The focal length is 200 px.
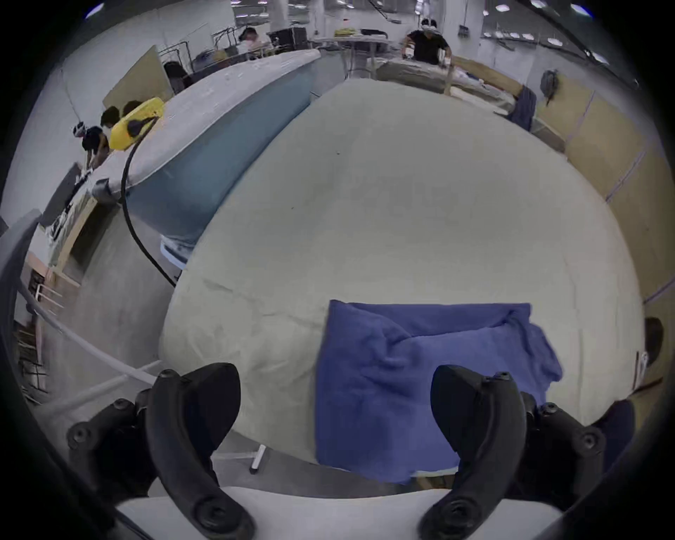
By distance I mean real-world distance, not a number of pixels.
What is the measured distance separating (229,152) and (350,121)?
28.9cm

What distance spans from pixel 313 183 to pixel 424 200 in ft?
0.555

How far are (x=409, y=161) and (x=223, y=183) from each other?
1.056ft

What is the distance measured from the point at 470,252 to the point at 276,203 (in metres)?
0.280

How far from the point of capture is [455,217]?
257mm

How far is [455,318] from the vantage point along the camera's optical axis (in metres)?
0.188

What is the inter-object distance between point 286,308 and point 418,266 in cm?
15.8

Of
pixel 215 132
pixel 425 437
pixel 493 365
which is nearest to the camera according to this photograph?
pixel 425 437

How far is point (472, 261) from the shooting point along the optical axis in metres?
0.227

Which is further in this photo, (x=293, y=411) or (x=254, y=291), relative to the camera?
(x=254, y=291)

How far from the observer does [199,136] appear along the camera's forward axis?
6.77 inches

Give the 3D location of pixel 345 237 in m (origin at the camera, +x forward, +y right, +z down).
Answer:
(0.244, 0.010, -0.042)

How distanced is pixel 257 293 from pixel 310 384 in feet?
0.374

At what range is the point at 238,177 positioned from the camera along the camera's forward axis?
0.990 feet

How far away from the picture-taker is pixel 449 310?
192mm

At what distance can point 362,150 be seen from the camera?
1.063 ft

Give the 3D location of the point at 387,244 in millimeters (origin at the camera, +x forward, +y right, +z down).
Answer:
(239, 61, -33)

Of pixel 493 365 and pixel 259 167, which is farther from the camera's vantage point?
pixel 259 167

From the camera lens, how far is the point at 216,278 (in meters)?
0.223

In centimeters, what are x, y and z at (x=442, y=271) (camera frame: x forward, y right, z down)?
(22.3, 12.8, 0.0)

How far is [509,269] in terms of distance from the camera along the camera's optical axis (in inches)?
8.69

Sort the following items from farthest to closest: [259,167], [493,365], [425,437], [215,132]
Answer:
[259,167]
[215,132]
[493,365]
[425,437]

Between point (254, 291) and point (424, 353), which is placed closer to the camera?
point (424, 353)
